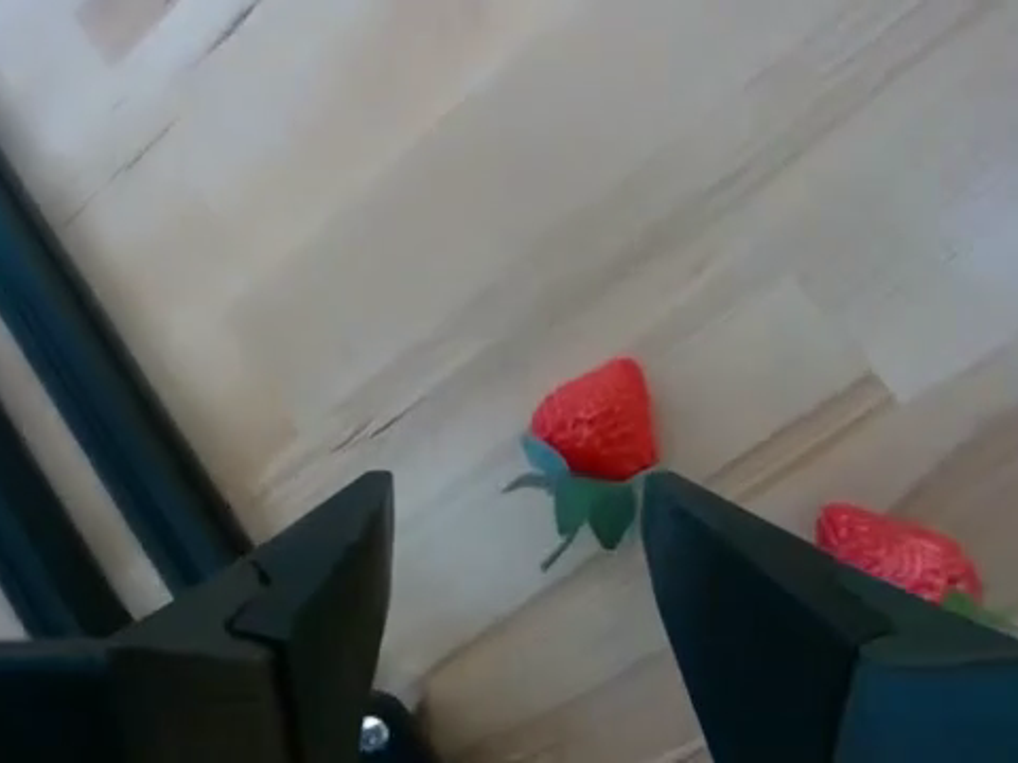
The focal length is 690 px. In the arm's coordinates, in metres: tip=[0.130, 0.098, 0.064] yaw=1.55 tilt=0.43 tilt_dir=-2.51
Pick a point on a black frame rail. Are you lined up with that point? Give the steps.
Black frame rail: at (39, 363)
Spot straight below the gripper: (574, 466)
Error right in the picture: about -0.169 m
Error up in the picture: about 0.026 m
Picture right, in the arm's axes = (cos(yaw), sin(yaw)) = (cos(1.55), sin(1.55)) = (0.021, 1.000)
Picture up, in the arm's axes = (-sin(yaw), cos(yaw)) = (-1.000, 0.021)
Move = error right * picture right + error up * picture up = -0.169 * (0.021, 1.000) + 0.026 * (-1.000, 0.021) = (-0.030, -0.168) m
Target = tip + move = (0.130, 0.098) + (-0.030, -0.168) = (0.100, -0.070) m
Distance to move = sqrt((-0.030)^2 + (-0.168)^2) = 0.171 m
Lined up (within 0.02 m)? 0.171 >= 0.02, so no
